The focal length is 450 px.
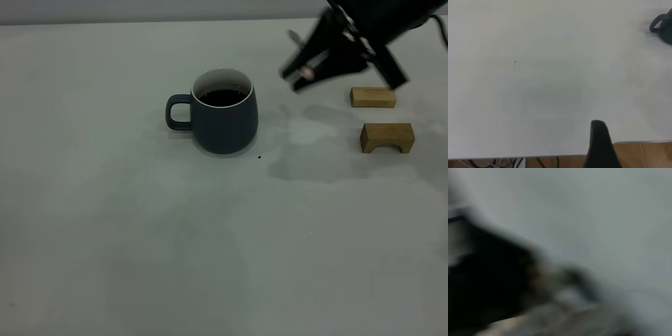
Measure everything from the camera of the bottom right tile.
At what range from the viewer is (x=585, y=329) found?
0.65 meters

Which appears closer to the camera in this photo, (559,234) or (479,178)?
(559,234)

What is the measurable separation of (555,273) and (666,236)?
31.0 cm

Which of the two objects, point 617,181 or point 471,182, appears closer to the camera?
point 617,181

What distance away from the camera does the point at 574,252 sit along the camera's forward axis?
1.990ft

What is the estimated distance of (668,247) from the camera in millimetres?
429

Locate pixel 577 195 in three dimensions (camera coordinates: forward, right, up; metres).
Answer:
(0.515, 0.020, 0.066)

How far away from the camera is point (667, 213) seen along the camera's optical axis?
0.40 m

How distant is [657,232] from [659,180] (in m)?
0.06

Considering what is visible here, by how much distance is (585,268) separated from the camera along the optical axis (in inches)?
23.91

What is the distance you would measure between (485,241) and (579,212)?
0.41 m

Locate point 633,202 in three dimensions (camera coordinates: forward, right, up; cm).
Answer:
(43.5, 7.2, 4.8)

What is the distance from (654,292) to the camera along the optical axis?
1.627ft

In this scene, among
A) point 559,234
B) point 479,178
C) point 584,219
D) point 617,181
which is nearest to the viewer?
point 617,181

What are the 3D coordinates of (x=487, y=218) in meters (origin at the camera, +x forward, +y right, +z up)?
(0.829, -0.132, 0.062)

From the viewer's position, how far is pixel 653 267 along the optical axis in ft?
1.55

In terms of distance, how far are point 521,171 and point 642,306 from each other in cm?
24.1

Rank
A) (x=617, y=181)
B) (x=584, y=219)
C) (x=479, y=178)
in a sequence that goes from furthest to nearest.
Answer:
(x=479, y=178) → (x=584, y=219) → (x=617, y=181)

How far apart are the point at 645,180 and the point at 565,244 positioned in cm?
23.6

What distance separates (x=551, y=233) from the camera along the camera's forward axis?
63.4cm

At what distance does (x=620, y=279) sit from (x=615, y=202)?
0.12 metres

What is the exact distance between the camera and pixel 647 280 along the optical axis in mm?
495
